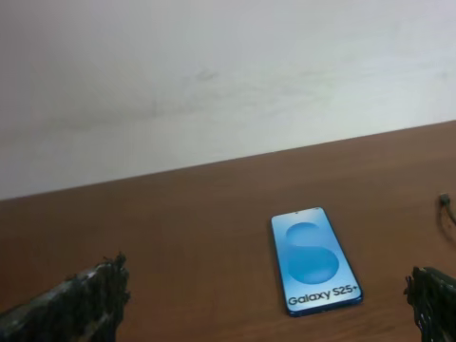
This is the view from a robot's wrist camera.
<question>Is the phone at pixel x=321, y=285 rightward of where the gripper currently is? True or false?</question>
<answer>true</answer>
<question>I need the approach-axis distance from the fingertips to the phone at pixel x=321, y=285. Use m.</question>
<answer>approximately 0.162 meters</answer>
